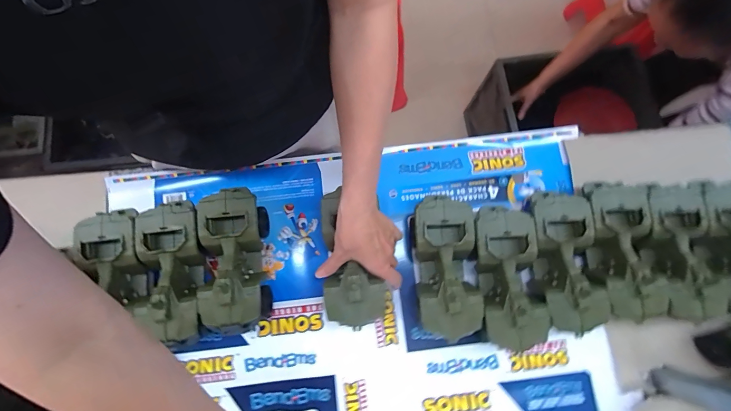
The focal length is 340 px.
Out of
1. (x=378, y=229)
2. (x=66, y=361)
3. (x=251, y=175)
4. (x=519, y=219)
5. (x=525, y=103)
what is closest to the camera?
(x=66, y=361)

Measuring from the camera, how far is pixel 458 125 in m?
1.27

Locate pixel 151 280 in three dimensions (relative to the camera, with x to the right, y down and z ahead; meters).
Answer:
(-0.307, 0.108, 0.484)

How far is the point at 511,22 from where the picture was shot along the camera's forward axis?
1327mm

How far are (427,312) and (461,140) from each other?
27.6 cm

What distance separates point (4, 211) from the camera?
0.20 meters

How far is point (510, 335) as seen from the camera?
422 mm

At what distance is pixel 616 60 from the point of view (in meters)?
1.04

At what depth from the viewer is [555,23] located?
4.429 ft

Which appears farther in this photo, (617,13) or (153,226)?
(617,13)

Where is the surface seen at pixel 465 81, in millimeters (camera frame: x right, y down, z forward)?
(377, -468, 1274)

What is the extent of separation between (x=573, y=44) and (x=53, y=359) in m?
1.19

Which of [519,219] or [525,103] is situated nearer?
[519,219]

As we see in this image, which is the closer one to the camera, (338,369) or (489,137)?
(338,369)

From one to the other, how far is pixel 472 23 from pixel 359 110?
4.092 feet

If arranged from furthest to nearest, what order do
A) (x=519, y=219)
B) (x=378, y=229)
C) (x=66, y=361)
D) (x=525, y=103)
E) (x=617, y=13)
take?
(x=525, y=103) → (x=617, y=13) → (x=519, y=219) → (x=378, y=229) → (x=66, y=361)

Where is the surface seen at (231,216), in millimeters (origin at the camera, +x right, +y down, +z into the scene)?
(-178, 14, 449)

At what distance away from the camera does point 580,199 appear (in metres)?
0.46

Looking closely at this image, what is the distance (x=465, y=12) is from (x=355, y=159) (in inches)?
51.11

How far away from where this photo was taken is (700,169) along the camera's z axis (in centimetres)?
59.6

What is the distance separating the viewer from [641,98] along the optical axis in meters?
0.98

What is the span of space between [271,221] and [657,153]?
74.6 centimetres

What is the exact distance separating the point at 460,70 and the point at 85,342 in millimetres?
1329
